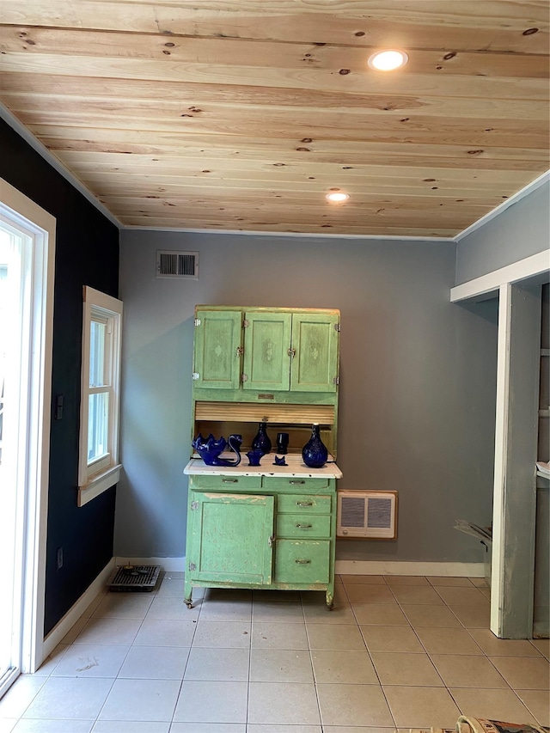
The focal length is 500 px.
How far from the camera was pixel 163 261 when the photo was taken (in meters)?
3.83

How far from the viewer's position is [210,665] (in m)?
2.62

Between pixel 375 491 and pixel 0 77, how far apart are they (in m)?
3.36

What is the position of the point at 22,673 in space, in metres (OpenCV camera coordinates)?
(-1.25, 1.52, 2.49)

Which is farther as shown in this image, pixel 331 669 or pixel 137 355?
pixel 137 355

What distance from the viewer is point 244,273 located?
3.85 metres

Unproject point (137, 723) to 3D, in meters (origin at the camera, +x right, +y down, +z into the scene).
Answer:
(-0.59, 1.54, 2.17)

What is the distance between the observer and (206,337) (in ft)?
11.3

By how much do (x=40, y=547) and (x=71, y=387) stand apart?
890 mm

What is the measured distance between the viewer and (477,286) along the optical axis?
3.43 m

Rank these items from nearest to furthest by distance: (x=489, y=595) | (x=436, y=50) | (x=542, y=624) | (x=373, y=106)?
1. (x=436, y=50)
2. (x=373, y=106)
3. (x=542, y=624)
4. (x=489, y=595)

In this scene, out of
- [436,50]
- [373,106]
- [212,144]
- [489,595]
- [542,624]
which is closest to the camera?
[436,50]

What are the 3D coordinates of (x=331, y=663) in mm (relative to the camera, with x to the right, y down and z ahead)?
(298, 1575, 2666)

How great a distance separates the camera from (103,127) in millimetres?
2188

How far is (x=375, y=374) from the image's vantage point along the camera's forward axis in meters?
3.87

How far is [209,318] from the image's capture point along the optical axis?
11.3 ft

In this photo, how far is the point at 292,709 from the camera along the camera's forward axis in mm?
2297

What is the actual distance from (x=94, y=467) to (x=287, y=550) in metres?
1.40

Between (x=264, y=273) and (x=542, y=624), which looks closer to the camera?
(x=542, y=624)

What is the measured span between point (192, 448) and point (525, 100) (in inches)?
114

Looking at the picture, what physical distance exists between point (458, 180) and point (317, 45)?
53.2 inches

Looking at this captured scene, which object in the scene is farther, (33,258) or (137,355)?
(137,355)

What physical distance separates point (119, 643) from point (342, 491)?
1.83 metres
